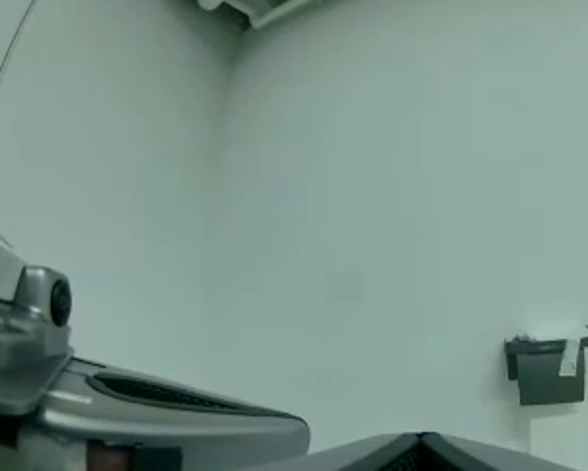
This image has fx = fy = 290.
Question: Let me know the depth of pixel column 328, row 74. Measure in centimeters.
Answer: 108.9 cm

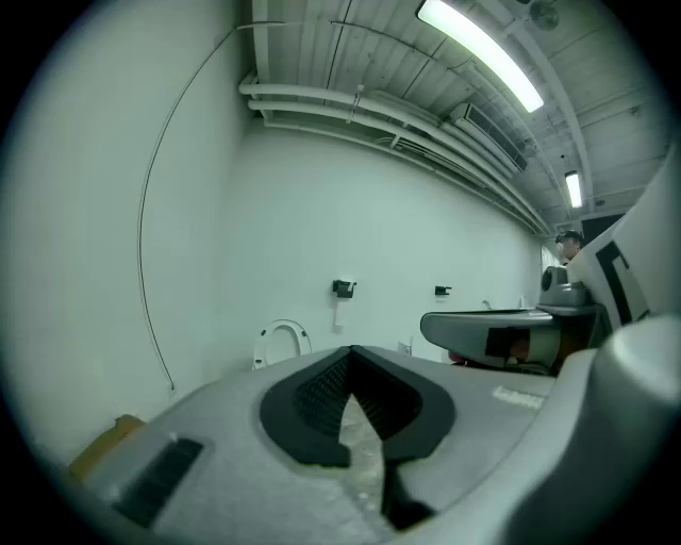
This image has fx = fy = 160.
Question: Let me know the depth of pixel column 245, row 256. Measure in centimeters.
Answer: 121.5 cm

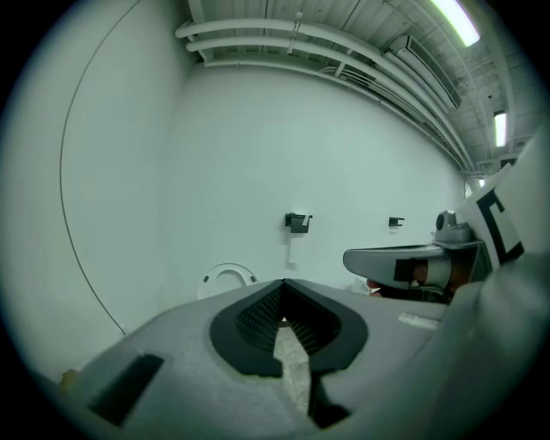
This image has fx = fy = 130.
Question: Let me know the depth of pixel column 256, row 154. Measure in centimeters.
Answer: 92.9 cm

